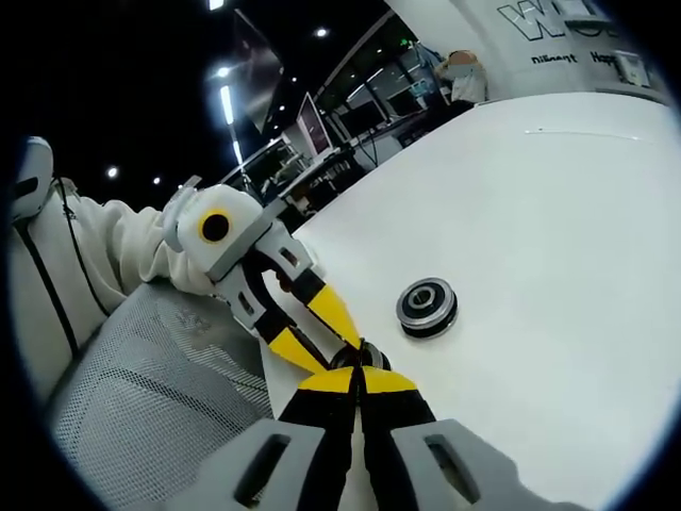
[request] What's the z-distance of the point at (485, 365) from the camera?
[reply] 0.102m
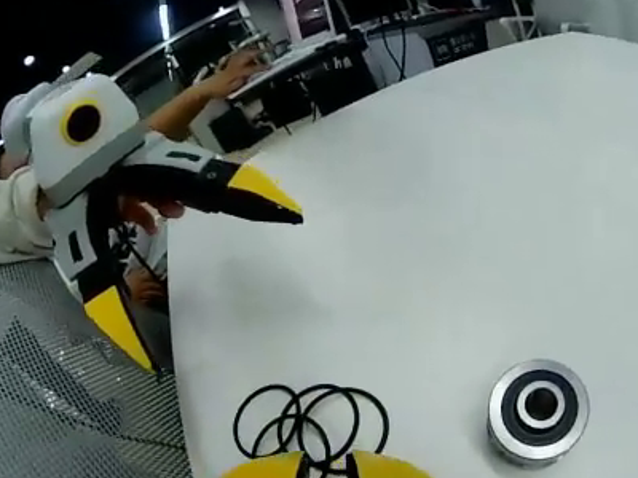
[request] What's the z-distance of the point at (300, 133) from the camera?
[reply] 0.541m
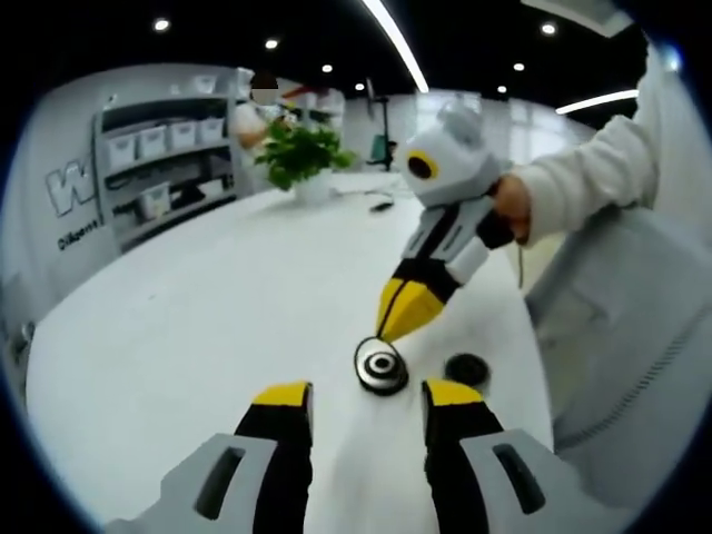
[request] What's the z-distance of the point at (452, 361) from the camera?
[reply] 0.185m
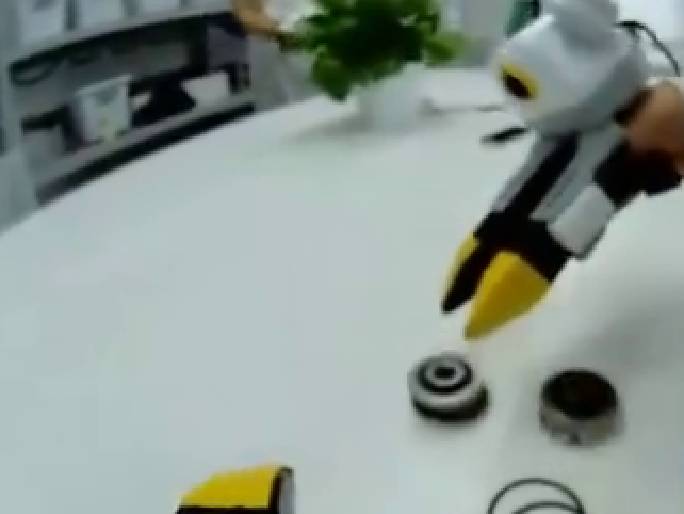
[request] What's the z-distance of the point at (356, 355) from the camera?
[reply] 0.294m
